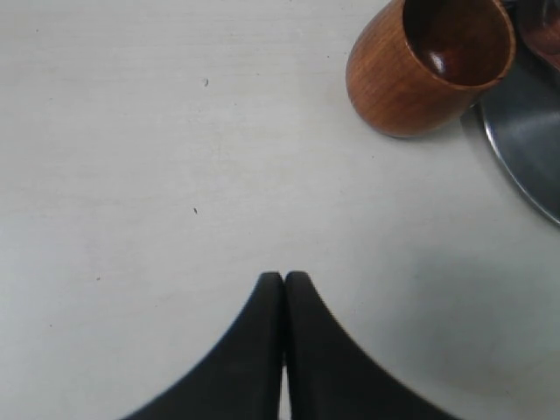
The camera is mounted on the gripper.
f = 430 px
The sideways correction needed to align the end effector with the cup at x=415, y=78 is 65 mm right.
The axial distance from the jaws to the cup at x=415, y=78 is 117 mm.
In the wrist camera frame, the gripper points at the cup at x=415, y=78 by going up.
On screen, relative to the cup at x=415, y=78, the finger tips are lower.
